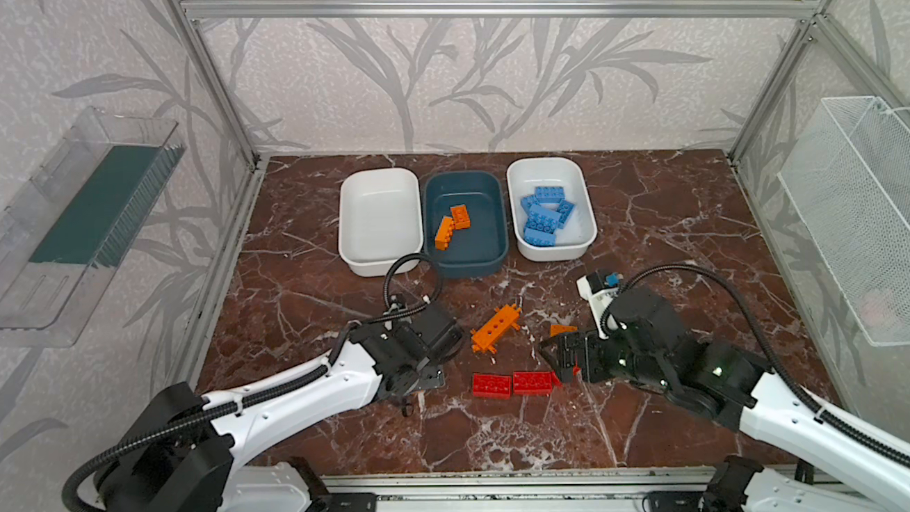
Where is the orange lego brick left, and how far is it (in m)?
(444, 232), 1.051 m
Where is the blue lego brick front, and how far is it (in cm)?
(564, 207), 110.4 cm
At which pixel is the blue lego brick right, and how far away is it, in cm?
(532, 206), 108.1 cm
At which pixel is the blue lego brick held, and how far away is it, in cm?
(550, 195), 113.1 cm
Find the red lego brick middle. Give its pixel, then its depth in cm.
(529, 383), 87.0 cm
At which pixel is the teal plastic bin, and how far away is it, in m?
(473, 252), 1.076 m
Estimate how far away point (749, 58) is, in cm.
107.6
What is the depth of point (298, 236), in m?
1.09
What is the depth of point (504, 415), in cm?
84.9
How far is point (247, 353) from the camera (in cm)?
91.9
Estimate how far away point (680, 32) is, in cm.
103.5
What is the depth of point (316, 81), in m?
1.11
